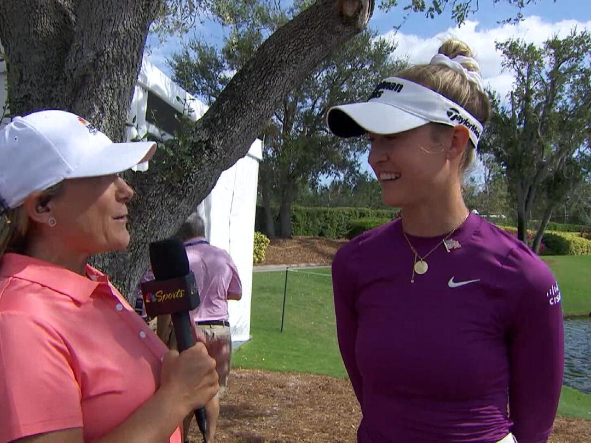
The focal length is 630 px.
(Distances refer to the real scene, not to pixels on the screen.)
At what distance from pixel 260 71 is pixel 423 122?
5.83 ft

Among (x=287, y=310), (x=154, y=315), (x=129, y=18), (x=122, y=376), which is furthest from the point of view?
(x=287, y=310)

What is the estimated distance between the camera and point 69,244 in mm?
1720

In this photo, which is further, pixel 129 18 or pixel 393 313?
pixel 129 18

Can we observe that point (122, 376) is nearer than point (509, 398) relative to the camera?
Yes

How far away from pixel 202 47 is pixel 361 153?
9298 millimetres

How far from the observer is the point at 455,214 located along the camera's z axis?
6.91 ft

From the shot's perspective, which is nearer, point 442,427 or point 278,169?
point 442,427

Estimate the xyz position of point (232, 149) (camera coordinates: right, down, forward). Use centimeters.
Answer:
(-35, -41, 350)

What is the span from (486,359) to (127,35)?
95.7 inches

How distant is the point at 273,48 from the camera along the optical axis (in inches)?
141

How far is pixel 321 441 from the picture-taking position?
5654 millimetres

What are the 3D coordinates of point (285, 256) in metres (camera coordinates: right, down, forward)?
(-0.39, 1.42, 25.53)

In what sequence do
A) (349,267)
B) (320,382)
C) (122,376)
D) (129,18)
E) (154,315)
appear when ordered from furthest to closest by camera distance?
(320,382)
(129,18)
(349,267)
(154,315)
(122,376)

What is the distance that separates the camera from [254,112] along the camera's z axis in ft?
11.5

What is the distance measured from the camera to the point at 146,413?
150cm

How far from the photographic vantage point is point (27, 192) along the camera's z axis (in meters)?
1.60

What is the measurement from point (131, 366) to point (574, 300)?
2020 cm

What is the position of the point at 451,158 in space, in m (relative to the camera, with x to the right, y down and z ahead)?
(0.51, -0.21, 2.06)

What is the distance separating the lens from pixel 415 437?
193 cm

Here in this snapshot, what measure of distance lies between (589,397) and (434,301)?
7920 millimetres

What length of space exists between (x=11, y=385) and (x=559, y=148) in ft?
106

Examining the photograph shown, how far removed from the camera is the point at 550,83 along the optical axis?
1154 inches
